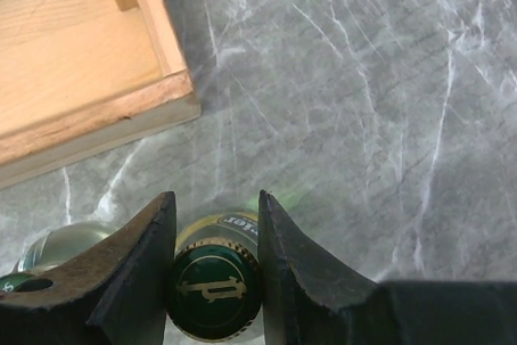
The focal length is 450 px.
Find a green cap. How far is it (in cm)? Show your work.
Position in the image: (214, 284)
Edge pixels: (214, 238), (214, 341)
Apparent size = 341 - 238 = 103 px
Actual size ≈ 2.7 cm
Distance from the camera = focal length × actual size / apparent size = 450 × 2.7 / 103 = 11.8 cm
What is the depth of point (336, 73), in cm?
32.9
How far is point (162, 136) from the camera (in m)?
0.322
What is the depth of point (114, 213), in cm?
31.1
